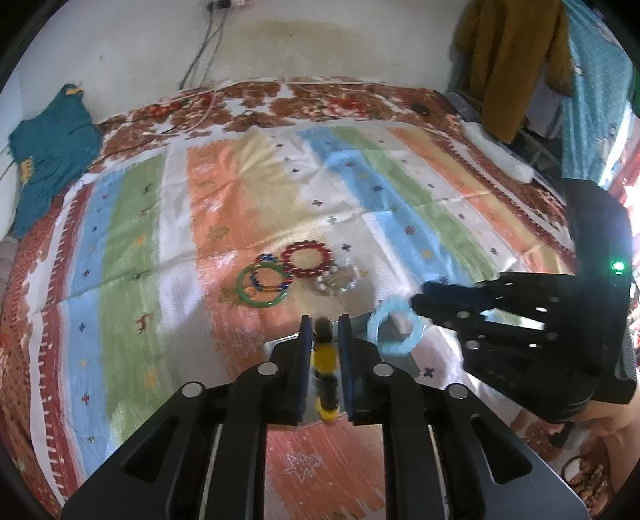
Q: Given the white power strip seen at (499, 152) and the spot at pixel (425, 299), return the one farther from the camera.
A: The white power strip seen at (499, 152)
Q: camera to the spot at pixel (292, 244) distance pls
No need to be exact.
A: 385mm
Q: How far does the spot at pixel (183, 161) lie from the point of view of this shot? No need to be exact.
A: 483mm
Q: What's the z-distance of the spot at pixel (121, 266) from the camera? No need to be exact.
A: 303mm
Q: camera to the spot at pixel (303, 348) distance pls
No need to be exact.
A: 89mm
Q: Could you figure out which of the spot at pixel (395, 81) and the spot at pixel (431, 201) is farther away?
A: The spot at pixel (395, 81)
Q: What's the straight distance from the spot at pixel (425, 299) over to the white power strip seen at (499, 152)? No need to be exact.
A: 1037mm
